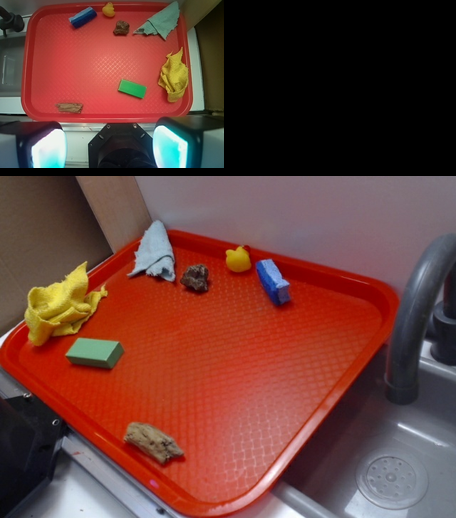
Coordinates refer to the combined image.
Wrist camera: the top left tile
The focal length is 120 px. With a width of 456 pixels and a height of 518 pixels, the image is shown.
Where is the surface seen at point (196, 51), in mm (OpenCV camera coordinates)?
(231, -88, 320)

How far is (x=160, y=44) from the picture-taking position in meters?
0.309

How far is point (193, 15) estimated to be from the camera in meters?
0.268

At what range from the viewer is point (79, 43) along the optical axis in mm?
307

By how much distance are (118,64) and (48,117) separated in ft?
0.708

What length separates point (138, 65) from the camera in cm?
30.3

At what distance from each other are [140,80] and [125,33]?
126mm

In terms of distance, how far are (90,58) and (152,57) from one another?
0.157 meters

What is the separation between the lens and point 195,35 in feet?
1.058

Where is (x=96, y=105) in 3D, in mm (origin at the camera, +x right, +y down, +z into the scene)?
(-39, 54, 290)

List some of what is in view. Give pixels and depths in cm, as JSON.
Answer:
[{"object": "brown rock", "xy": [121, 28], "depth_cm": 29.8}, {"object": "blue cloth", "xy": [158, 22], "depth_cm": 29.5}, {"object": "green block", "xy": [132, 88], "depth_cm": 28.7}, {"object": "red tray", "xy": [103, 114], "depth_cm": 28.6}]

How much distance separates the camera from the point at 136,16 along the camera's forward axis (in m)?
0.316

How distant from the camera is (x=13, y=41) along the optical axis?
0.316 meters

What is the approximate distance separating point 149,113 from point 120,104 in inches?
2.88

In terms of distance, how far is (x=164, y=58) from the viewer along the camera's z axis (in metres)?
0.306
